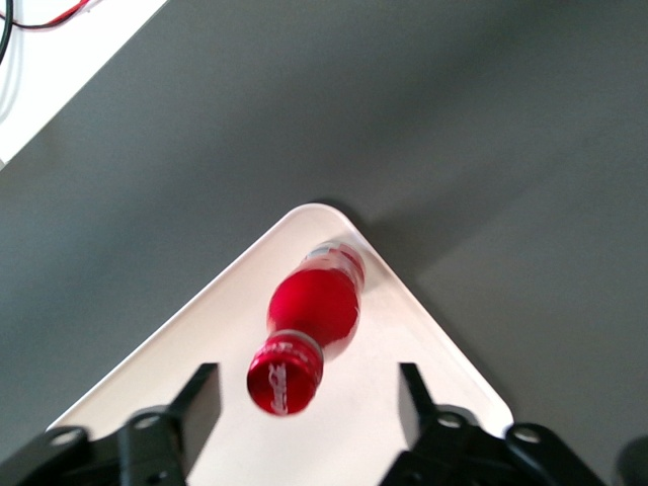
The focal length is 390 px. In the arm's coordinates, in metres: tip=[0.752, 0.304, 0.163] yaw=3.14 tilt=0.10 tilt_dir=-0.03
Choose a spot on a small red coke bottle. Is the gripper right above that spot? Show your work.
Small red coke bottle: pixel (314, 311)
Spot straight below the gripper: (304, 377)
Error right in the image: about 0.001 m
Error up in the image: about 0.018 m
Image right, in the arm's axes = (cos(yaw), sin(yaw)) = (cos(3.14), sin(3.14)) = (-1.000, 0.002)
Image up, in the arm's axes = (-sin(yaw), cos(yaw)) = (-0.002, -1.000)
Move = error right * image right + error up * image up = 0.001 * (-1.000, 0.002) + 0.018 * (-0.002, -1.000) = (-0.001, -0.018) m
Target = tip + move = (0.752, 0.304) + (-0.001, -0.018) = (0.751, 0.286) m
Distance to move = sqrt((-0.001)^2 + (-0.018)^2) = 0.018 m
Lined up (within 0.02 m)? 0.018 < 0.02, so yes
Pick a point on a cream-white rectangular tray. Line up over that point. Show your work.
Cream-white rectangular tray: pixel (345, 440)
Spot straight below the gripper: (304, 377)
Error right in the image: about 0.005 m
Error up in the image: about -0.140 m
Image right, in the arm's axes = (cos(yaw), sin(yaw)) = (cos(3.14), sin(3.14)) = (-1.000, 0.002)
Image up, in the arm's axes = (-sin(yaw), cos(yaw)) = (-0.002, -1.000)
Move = error right * image right + error up * image up = 0.005 * (-1.000, 0.002) + (-0.140) * (-0.002, -1.000) = (-0.005, 0.140) m
Target = tip + move = (0.752, 0.304) + (-0.005, 0.140) = (0.747, 0.444) m
Distance to move = sqrt((-0.005)^2 + 0.140^2) = 0.140 m
Lined up before moving (within 0.02 m)? 0.140 >= 0.02, so no
